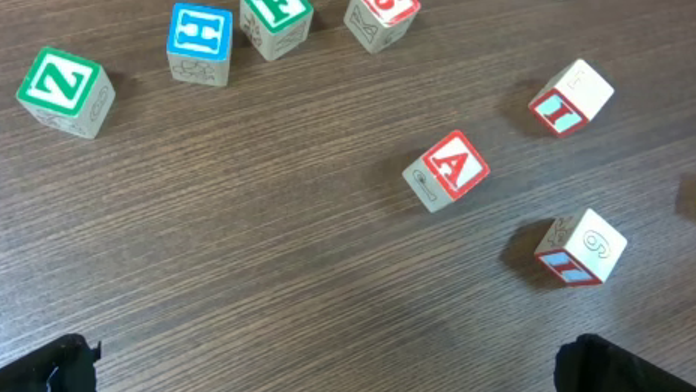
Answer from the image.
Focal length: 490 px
distance camera point (206, 62)
No need to be exact. Say it as you would aloud. twenty-four centimetres
What's the distance from my viewpoint to point (75, 278)? No need to be exact. Say it as you would aloud. twenty-three centimetres
Between point (75, 278) and point (396, 192), what's the distance? No need to be exact. Say it as you would aloud. seventeen centimetres
Depth of point (21, 111) from the viewer? No need to be exact. Say it as you would aloud. twenty-four centimetres
What's the distance to point (279, 206) from the camera position? No need to be exact. Say it as you would aloud. twenty-six centimetres
